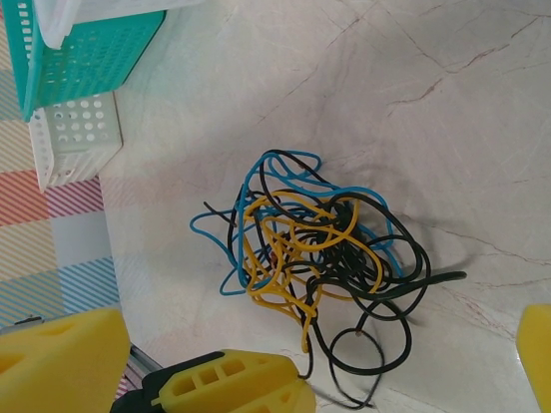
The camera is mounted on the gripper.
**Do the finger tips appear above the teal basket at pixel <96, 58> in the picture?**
no

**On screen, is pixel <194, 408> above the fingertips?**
no

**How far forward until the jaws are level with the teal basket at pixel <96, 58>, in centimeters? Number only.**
31.0

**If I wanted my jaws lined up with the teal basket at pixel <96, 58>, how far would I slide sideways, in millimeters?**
209 to the left

